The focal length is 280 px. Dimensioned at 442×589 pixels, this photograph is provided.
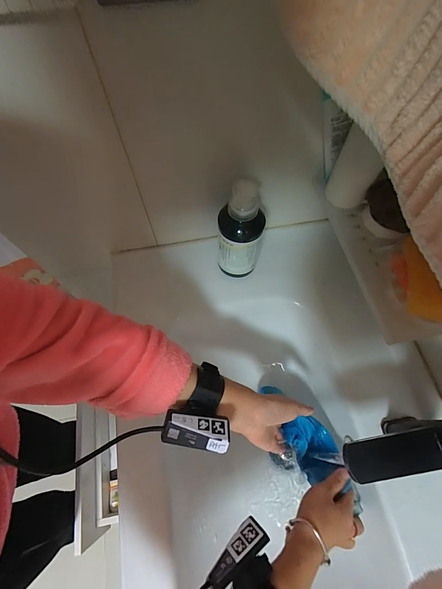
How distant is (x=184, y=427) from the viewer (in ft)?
0.957

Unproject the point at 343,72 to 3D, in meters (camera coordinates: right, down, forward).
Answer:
(0.085, -0.154, 0.196)

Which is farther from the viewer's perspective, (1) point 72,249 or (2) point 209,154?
(1) point 72,249

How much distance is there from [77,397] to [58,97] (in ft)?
0.992

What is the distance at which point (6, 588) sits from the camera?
464 mm

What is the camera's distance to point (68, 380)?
0.271 meters

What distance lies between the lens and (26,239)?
44.9 cm

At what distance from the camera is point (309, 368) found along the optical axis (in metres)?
0.540

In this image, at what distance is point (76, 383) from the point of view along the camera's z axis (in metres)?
0.274

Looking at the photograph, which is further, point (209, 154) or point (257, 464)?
point (257, 464)

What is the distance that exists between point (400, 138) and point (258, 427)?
326 mm

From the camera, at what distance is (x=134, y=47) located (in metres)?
0.237

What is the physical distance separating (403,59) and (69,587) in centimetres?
89.8

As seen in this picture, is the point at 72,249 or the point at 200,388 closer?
the point at 200,388

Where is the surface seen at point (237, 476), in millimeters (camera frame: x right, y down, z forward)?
(30, 329, 512)

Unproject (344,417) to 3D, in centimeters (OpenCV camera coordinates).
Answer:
(19.6, 19.5, 44.8)

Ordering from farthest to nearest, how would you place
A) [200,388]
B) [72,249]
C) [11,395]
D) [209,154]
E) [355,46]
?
[72,249] → [209,154] → [200,388] → [11,395] → [355,46]

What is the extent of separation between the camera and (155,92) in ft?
0.980

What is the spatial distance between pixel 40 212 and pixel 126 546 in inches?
18.23

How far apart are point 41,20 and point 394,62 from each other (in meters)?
0.264

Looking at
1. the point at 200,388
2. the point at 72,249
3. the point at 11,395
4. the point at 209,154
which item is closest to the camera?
the point at 11,395

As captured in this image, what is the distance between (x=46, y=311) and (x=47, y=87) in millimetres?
218

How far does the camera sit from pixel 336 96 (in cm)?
20.8
